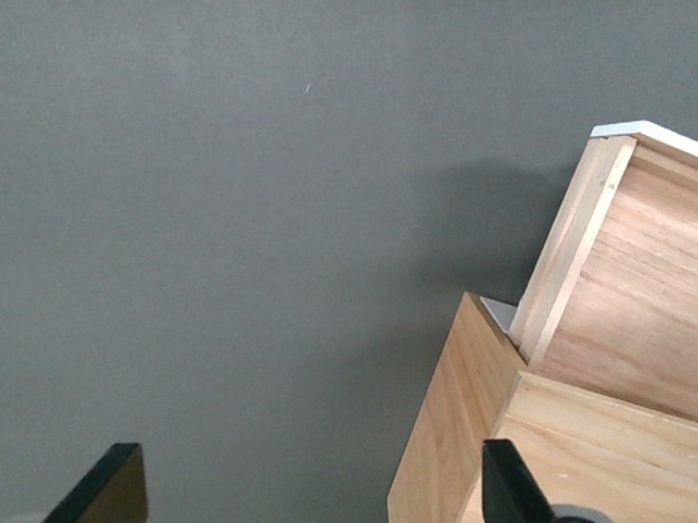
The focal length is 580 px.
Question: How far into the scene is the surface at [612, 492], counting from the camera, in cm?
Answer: 41 cm.

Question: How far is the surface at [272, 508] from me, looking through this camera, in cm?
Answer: 66 cm.

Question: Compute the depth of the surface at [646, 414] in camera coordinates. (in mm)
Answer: 394 mm.

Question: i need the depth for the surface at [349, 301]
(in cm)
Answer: 60 cm.

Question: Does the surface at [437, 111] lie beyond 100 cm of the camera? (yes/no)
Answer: No.

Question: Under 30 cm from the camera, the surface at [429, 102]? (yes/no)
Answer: No.

